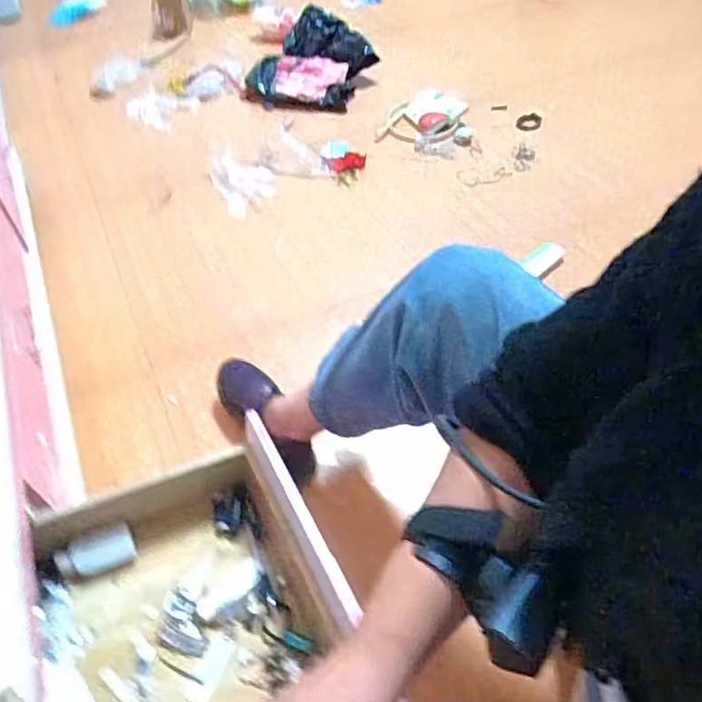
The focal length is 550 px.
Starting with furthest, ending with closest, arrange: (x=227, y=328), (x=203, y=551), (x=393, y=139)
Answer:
1. (x=393, y=139)
2. (x=227, y=328)
3. (x=203, y=551)

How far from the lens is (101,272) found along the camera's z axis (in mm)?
1096

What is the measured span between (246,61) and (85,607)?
1894mm

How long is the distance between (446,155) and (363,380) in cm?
97.5

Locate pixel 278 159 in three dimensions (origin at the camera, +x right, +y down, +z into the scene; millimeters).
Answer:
(-187, -481, 1380)

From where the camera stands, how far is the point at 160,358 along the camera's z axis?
3.184 feet

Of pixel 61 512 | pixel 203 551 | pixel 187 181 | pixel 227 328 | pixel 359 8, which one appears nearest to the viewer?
pixel 61 512

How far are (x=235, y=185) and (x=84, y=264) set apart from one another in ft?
1.354

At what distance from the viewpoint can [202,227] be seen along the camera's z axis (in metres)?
1.209

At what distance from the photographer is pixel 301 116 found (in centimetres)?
153.3

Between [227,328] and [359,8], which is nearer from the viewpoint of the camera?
[227,328]

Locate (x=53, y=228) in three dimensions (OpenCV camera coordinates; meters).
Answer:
(-0.655, -0.271, 1.153)

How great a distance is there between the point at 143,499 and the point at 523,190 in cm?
112.4

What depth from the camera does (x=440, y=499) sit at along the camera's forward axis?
36.7 cm

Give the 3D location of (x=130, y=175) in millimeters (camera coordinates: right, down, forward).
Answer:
(-549, -434, 1321)

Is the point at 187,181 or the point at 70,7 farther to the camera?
the point at 70,7

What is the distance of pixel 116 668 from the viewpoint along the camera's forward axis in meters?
0.570

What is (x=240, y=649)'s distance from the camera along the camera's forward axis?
60.3 cm

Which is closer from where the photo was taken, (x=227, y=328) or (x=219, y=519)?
(x=219, y=519)

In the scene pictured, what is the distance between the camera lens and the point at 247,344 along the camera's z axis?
3.312 feet

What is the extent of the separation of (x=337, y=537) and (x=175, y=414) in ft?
1.159

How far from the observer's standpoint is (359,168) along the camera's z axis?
1369 mm

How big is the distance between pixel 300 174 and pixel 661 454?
1.186 meters
